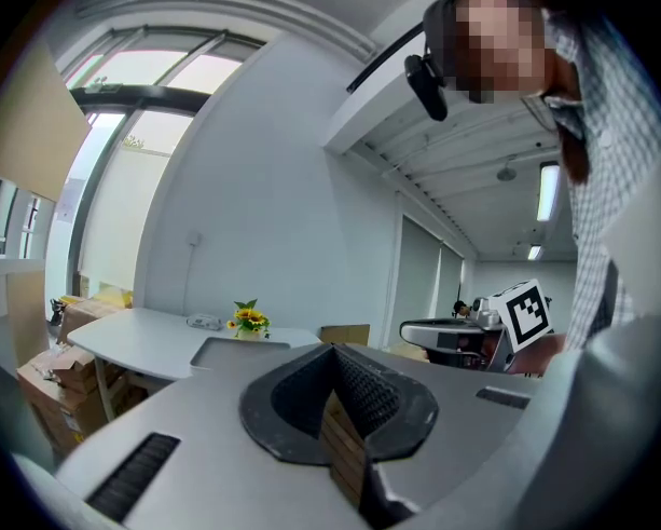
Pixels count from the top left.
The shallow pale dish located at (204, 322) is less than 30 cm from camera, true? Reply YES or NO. NO.
